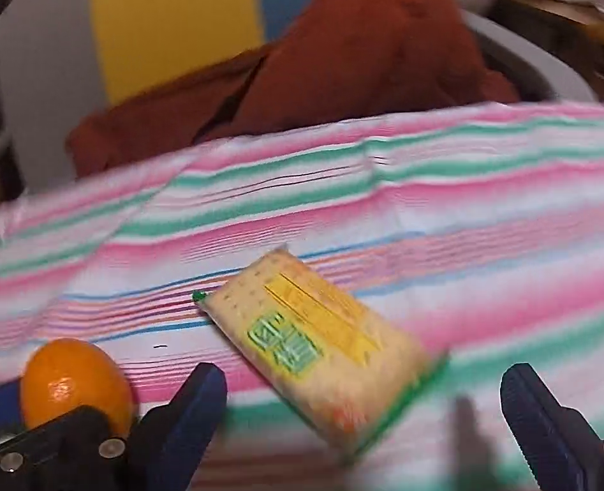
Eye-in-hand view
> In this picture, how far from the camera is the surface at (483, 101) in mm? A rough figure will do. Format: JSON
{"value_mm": 374}
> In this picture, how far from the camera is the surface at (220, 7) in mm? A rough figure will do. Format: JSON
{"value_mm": 664}
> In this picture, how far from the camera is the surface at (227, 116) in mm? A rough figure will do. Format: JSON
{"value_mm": 658}
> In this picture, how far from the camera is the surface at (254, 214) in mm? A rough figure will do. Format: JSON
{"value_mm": 237}
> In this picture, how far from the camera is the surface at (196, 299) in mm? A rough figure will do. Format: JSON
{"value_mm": 179}
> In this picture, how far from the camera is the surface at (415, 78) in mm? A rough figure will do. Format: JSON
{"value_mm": 314}
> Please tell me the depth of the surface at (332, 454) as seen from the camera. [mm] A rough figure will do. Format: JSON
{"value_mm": 126}
